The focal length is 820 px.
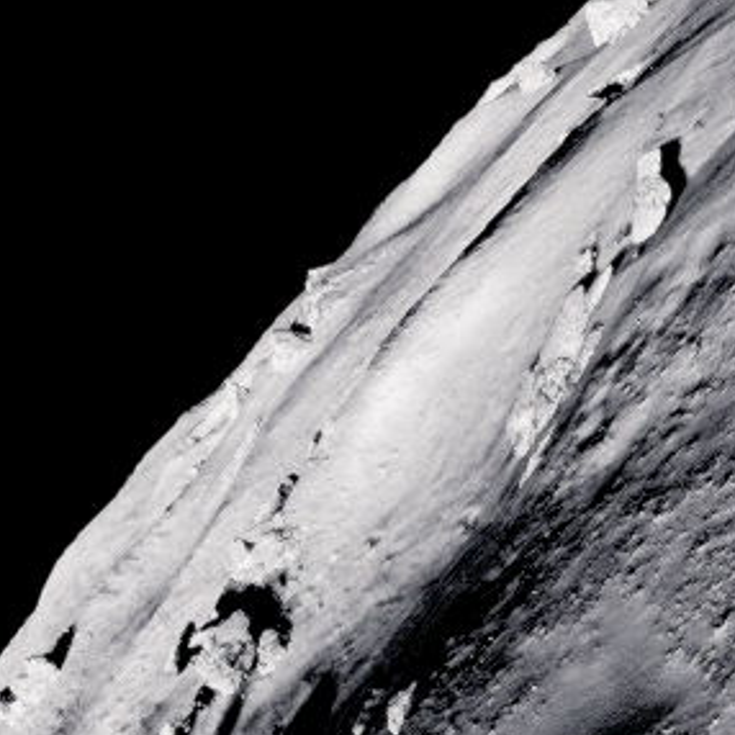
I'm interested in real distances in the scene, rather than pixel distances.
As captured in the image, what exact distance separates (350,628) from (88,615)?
56630 mm

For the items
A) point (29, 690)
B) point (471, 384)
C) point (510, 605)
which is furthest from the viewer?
point (29, 690)

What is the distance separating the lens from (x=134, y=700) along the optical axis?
1571 inches

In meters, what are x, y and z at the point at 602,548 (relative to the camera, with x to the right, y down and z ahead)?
(2.00, 1.50, 7.02)

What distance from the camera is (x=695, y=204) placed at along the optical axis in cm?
1010

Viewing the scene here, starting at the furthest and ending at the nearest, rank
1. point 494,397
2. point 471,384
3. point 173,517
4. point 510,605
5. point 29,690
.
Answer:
1. point 173,517
2. point 29,690
3. point 471,384
4. point 494,397
5. point 510,605

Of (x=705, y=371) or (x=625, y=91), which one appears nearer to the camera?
(x=705, y=371)

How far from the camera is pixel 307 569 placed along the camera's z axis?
20.0 meters

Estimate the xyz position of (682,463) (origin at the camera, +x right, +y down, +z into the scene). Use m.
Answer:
(2.60, 0.77, 6.73)

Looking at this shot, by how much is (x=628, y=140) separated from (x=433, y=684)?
37.8ft

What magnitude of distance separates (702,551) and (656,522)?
0.88 m

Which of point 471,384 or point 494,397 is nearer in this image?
point 494,397

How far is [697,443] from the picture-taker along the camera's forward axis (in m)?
6.73

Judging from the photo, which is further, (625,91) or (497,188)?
(497,188)

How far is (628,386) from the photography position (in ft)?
28.5

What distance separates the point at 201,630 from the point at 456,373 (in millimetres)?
8197

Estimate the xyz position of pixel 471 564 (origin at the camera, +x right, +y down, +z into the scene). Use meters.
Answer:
(1.36, 2.47, 10.75)

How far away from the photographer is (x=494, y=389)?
50.0 ft

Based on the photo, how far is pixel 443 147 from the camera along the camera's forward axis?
7452cm

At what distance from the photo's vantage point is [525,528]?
30.1 ft

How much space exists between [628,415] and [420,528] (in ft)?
25.1

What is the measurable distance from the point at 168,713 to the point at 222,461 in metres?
32.2

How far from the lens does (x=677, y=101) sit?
14.5m
